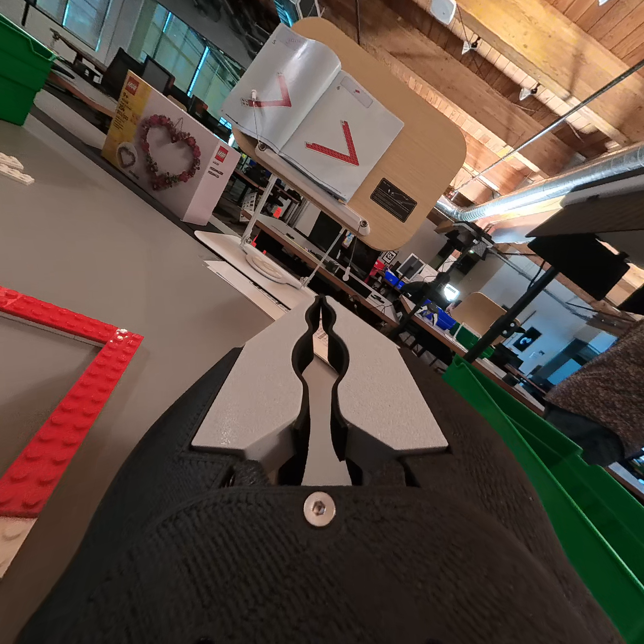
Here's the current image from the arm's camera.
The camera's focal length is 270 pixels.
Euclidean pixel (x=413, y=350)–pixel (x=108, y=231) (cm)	390.6
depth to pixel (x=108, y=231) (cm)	28.5
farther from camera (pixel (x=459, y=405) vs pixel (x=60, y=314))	pixel (x=60, y=314)
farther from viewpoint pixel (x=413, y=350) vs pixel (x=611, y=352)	pixel (x=413, y=350)
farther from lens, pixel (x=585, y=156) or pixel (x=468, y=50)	pixel (x=585, y=156)
